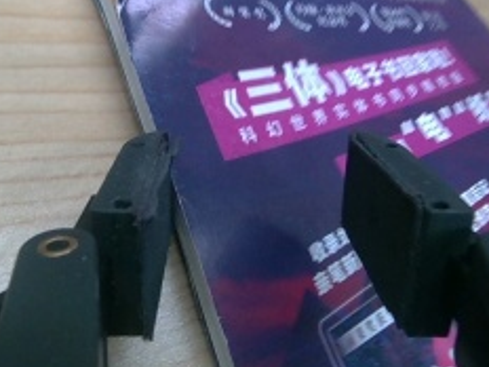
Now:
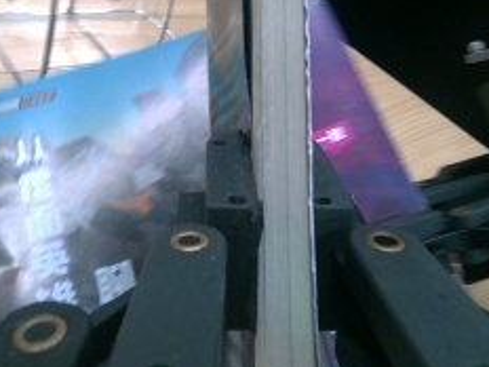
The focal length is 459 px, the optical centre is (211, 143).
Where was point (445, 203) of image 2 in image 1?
moved
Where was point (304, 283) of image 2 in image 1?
moved
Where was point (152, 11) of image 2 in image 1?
out of view
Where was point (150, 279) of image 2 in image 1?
on the gripper
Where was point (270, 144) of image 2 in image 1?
moved
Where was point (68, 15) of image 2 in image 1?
out of view
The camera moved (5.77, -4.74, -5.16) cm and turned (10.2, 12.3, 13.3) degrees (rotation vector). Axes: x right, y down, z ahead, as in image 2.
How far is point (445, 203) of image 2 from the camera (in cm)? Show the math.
In image 1: it moved, so can't triangulate
Depth ≈ 20.2 cm
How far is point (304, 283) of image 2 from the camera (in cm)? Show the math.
In image 1: it moved, so can't triangulate
Depth ≈ 7.5 cm
